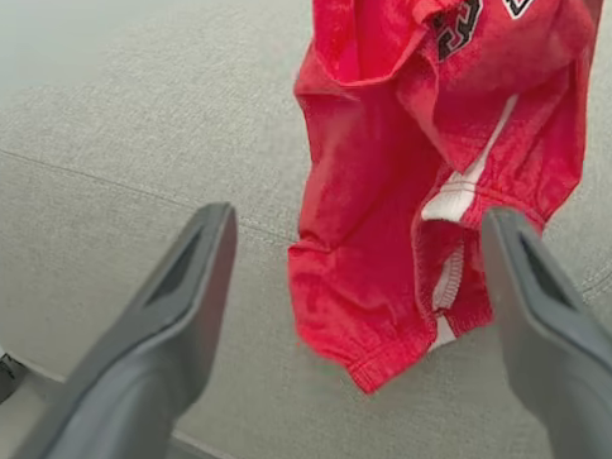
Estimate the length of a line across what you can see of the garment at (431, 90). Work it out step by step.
Actual span ≈ 11.8 cm
Edges: (298, 81), (584, 102)
Apparent span = √((584 − 298)² + (102 − 81)²) = 287 px
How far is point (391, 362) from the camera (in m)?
0.319
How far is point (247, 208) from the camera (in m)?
0.391
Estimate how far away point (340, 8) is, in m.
0.246
